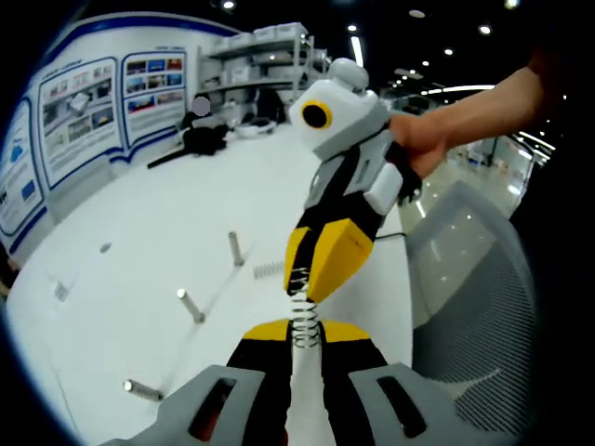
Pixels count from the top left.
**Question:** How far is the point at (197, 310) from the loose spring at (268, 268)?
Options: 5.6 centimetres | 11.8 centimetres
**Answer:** 11.8 centimetres

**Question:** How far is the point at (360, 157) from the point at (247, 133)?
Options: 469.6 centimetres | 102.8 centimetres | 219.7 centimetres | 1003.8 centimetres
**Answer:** 102.8 centimetres

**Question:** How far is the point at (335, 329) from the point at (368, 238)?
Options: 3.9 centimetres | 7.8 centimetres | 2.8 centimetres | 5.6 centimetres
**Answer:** 5.6 centimetres

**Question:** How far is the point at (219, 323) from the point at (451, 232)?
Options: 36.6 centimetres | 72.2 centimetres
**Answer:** 36.6 centimetres

